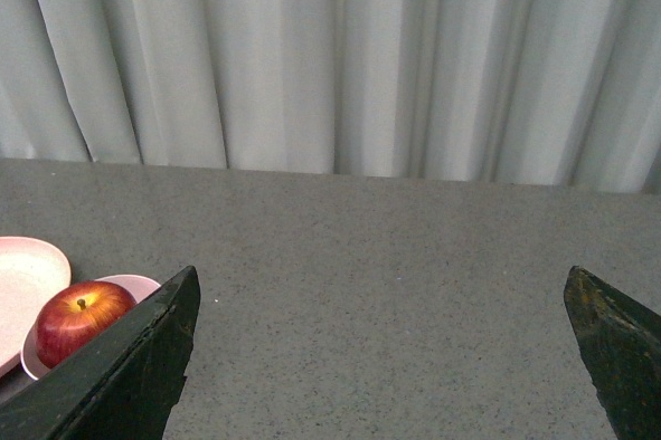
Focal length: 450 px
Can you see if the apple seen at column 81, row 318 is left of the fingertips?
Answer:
yes
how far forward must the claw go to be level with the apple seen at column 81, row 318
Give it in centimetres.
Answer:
17.4 cm
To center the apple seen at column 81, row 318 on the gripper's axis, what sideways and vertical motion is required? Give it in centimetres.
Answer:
left by 21.5 cm, then down by 20.7 cm
